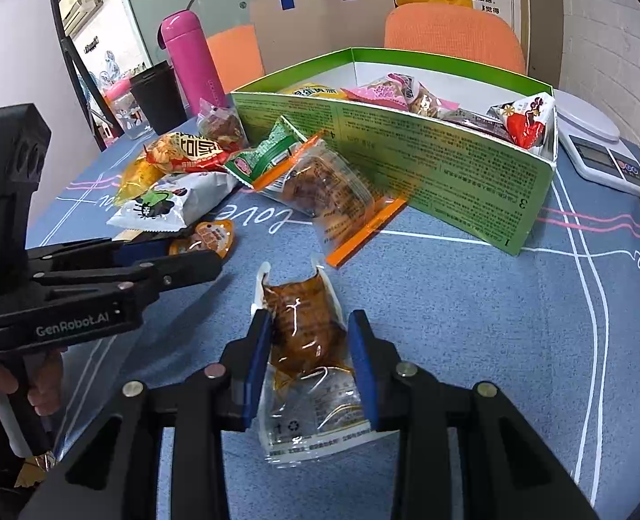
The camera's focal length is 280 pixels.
1. the depth at pixel (402,227)? (in centimetres) Tell me briefly.
Somewhere near 17.4 cm.
2. How far would I have to move to get from pixel (253,346) to pixel (455,281) in a straight line? (in centimetres) Tell me briefly.
It comes to 11.3 cm.
3. I need to know which of pixel (264,11) and pixel (532,272) is farther from the camera. Tell me briefly.
Looks like pixel (264,11).
